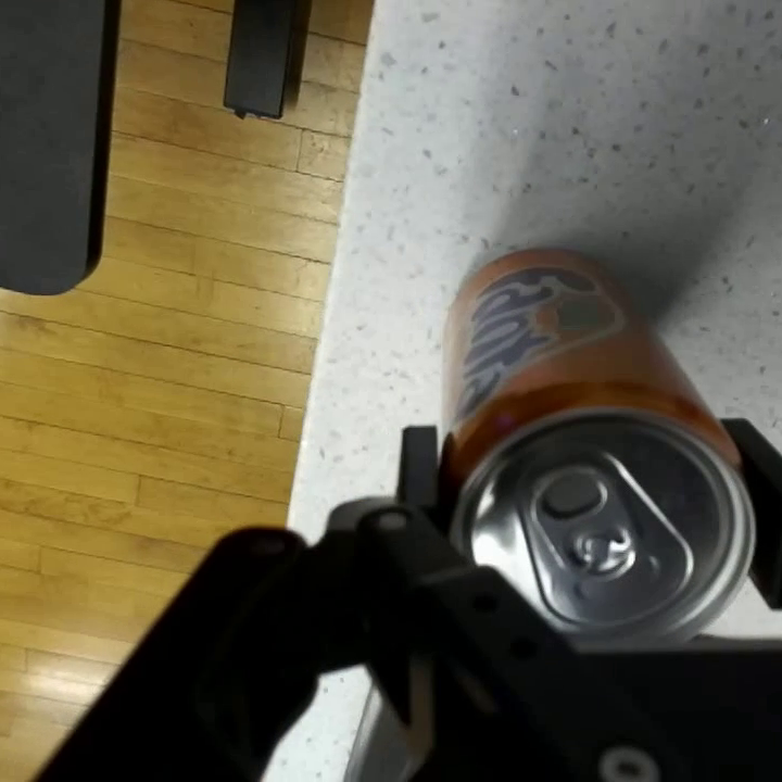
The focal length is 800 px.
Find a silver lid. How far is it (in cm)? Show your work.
Position in the image: (604, 506)
Edge pixels: (510, 437), (722, 609)
Size in the image = sqrt((722 - 510)**2 + (609 - 437)**2) = 273 px
Real size ~ 5.2 cm
Distance = focal length * real size / size in the image = 800 * 5.2 / 273 = 15.2 cm
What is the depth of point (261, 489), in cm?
116.6
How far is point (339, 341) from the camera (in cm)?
24.1
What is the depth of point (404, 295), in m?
0.233
